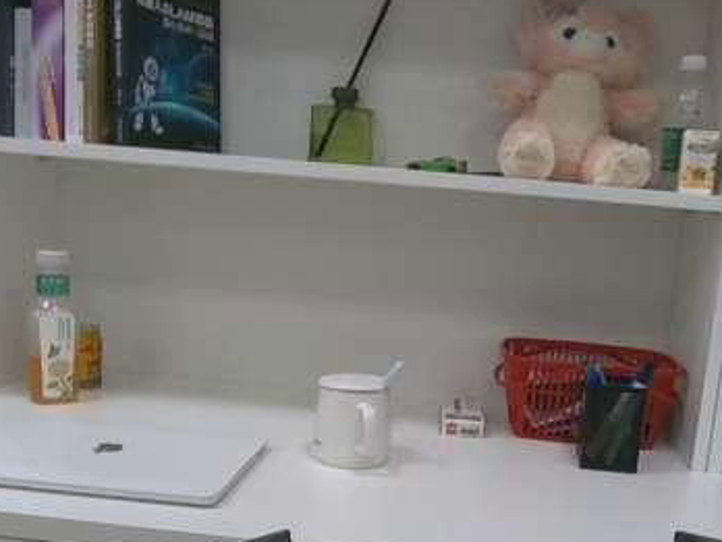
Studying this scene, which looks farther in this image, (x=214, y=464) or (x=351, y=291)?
(x=351, y=291)

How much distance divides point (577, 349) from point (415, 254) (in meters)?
0.29

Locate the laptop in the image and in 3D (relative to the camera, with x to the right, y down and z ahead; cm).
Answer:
(90, 464), at (-28.2, 20.4, 86.2)

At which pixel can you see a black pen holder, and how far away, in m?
(613, 416), 0.955 m

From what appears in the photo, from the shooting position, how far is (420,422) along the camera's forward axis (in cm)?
113.9

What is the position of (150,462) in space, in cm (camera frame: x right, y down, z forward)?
(-22.5, 20.6, 87.9)

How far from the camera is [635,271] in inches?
47.45

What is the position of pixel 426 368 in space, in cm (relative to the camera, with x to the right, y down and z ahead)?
(10.3, 15.5, 126.7)

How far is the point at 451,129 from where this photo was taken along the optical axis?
1.23m

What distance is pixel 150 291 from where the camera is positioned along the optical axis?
52.24 inches

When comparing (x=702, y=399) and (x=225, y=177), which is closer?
(x=702, y=399)

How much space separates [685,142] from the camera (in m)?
0.99

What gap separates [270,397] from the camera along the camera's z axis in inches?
48.34

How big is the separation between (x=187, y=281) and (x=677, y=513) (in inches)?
32.25

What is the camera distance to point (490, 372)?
125.0cm

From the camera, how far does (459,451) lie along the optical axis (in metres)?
1.01

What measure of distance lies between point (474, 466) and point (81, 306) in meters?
0.70

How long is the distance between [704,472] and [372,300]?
0.55m
